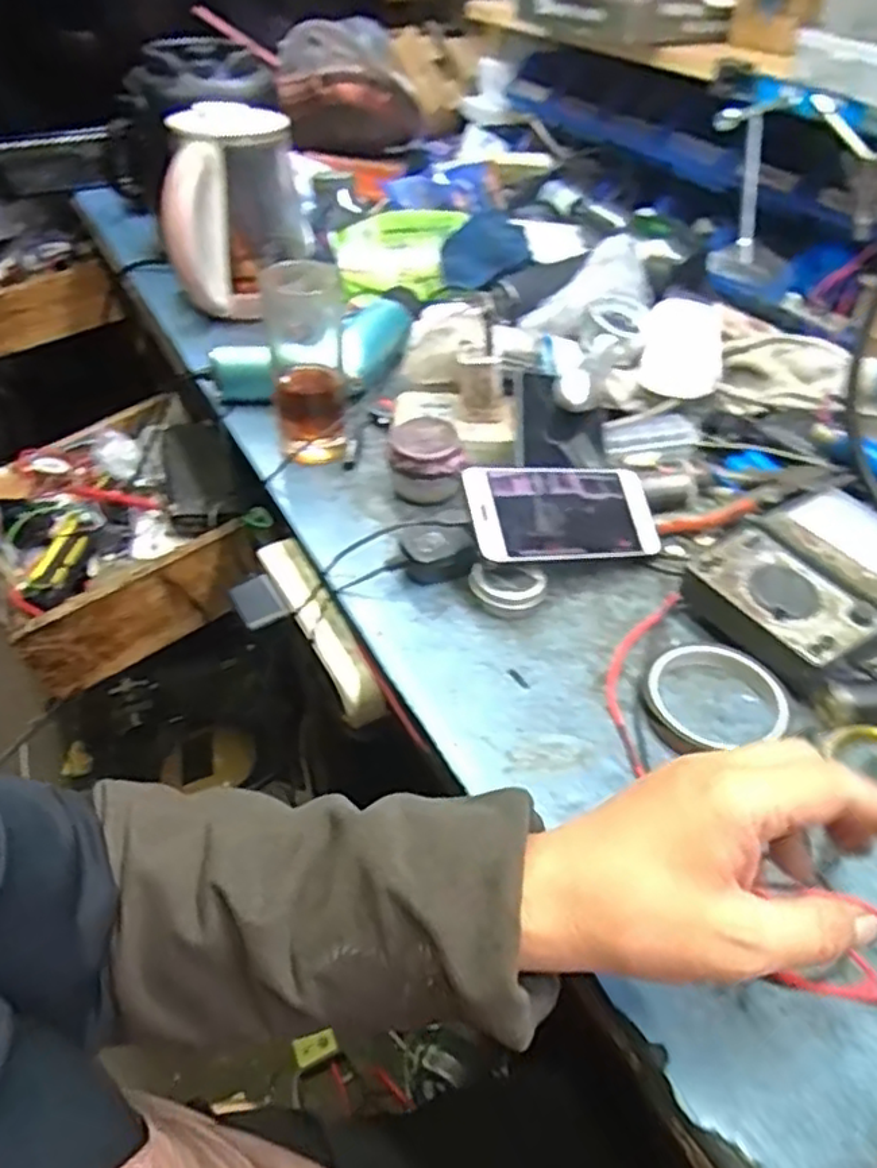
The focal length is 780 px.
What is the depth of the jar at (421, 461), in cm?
64.8
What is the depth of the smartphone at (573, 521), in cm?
57.4
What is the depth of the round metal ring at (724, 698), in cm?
49.4
